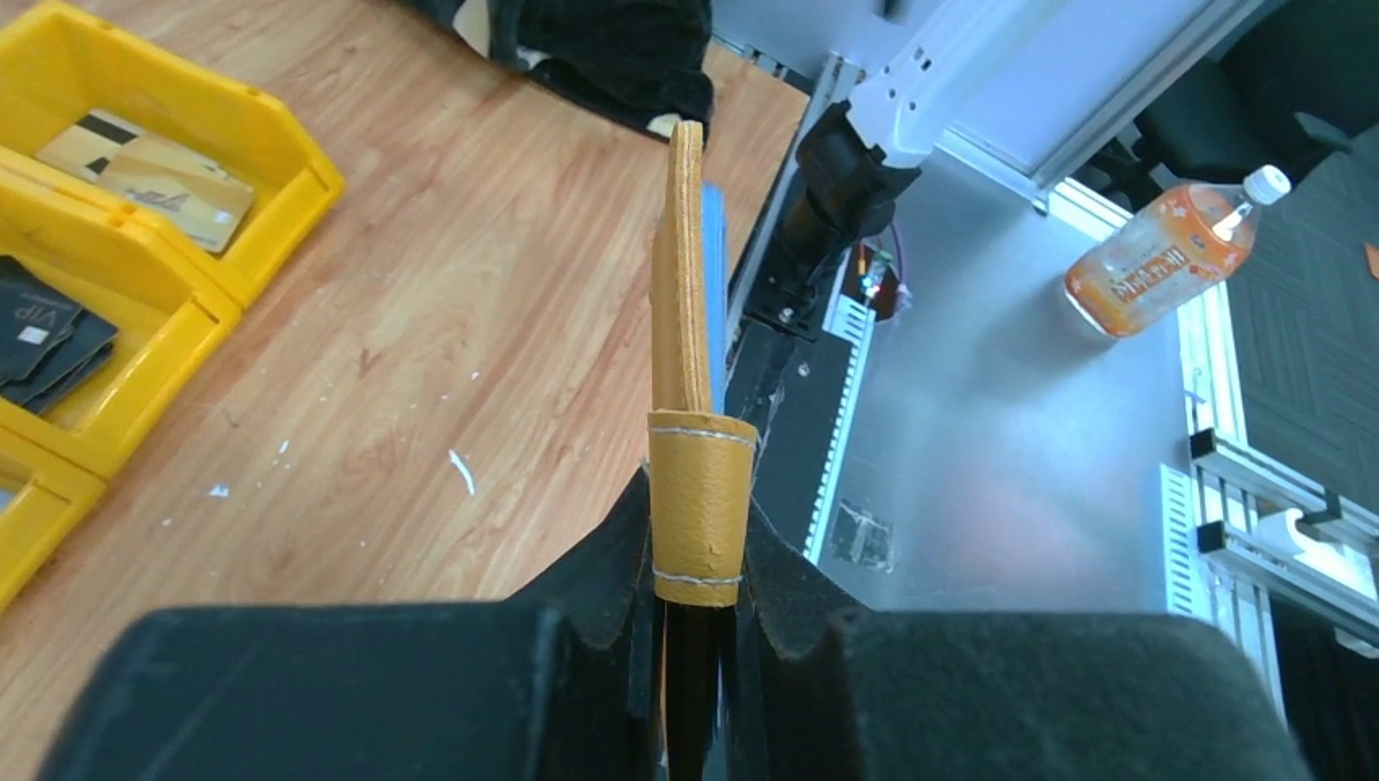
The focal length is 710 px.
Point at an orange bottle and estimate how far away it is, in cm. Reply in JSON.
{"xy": [1179, 248], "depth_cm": 64.9}
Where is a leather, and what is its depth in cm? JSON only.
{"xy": [701, 454], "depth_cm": 9.8}
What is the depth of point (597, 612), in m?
0.077
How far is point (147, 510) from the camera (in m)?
0.388
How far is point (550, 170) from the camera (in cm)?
59.5
